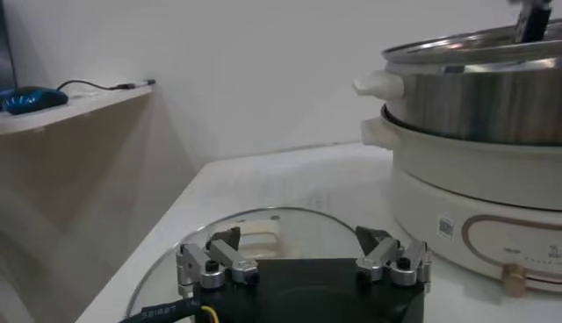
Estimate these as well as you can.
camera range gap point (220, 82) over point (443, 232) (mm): 382
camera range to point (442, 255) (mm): 306
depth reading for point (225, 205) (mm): 516
